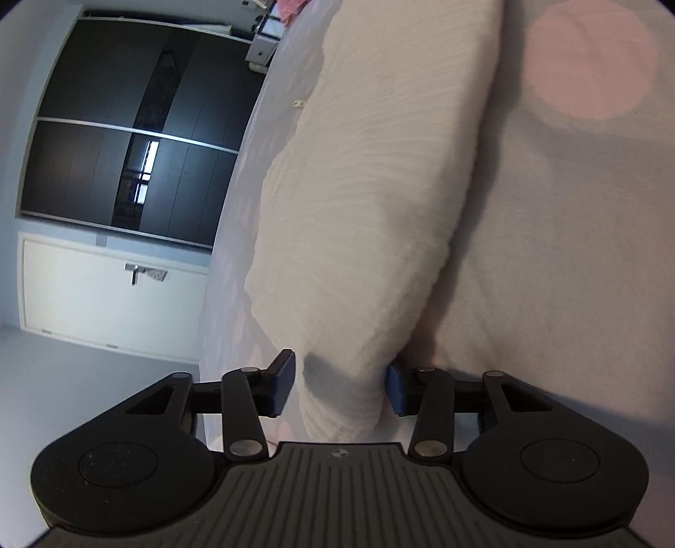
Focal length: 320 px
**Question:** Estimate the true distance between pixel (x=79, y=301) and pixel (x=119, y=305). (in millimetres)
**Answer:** Around 396 mm.

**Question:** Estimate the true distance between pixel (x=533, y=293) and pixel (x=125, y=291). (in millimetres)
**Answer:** Around 2702 mm.

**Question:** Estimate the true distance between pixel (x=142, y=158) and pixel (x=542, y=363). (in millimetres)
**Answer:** Around 2591 mm.

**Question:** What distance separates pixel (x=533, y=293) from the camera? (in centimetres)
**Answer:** Around 9.4 cm.

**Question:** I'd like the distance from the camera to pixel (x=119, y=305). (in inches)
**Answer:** 84.0 in.

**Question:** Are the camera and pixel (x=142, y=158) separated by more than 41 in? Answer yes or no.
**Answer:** yes

